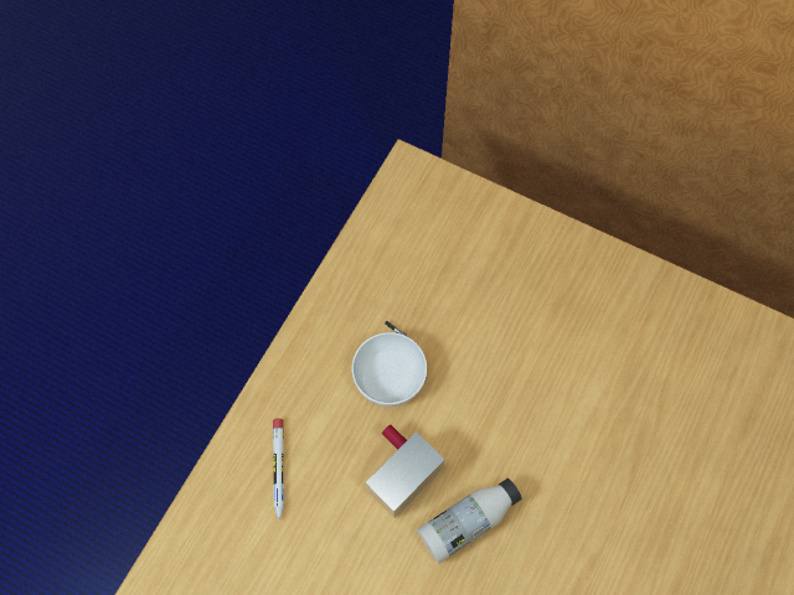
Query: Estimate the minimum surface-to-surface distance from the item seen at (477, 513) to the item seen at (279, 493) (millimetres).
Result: Approx. 163 mm.
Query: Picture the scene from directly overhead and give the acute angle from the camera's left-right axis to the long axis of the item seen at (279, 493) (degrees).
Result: Approx. 87°.
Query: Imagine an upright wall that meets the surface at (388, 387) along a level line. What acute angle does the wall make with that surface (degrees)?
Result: Approx. 90°.
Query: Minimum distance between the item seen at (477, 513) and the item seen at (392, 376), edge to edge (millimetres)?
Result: Approx. 135 mm.
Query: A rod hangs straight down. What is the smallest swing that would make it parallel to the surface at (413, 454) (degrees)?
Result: Approx. 90°.
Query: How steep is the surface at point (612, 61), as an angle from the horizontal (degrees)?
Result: Approx. 90°.
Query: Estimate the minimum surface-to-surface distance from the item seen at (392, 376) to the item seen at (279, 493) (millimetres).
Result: Approx. 101 mm.
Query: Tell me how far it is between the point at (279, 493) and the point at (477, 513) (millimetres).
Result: Approx. 239 mm.
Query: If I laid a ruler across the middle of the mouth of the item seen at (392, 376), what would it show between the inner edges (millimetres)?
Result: Approx. 90 mm.
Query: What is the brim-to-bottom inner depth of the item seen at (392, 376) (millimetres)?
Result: Approx. 36 mm.
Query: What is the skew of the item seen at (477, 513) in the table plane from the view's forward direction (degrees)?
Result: Approx. 58°.
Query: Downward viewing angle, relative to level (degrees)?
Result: Approx. 68°.
